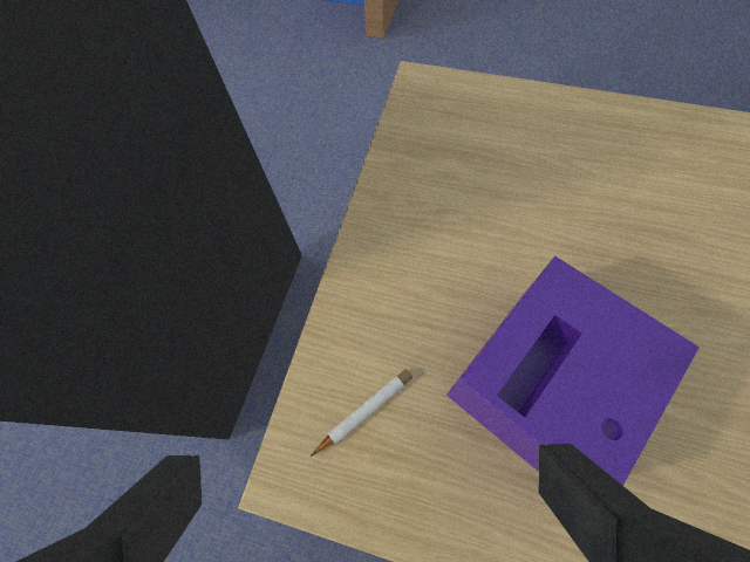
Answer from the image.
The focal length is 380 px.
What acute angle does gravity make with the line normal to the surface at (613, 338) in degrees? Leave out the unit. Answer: 0
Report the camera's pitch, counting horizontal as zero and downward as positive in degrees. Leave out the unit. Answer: 66
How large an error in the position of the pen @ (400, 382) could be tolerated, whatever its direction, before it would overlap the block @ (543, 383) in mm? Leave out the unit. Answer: 31
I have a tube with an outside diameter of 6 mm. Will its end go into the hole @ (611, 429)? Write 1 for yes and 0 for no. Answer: 1
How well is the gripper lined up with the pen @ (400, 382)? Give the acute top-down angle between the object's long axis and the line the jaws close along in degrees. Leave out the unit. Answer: 37
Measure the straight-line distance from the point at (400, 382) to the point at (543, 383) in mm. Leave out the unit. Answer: 110
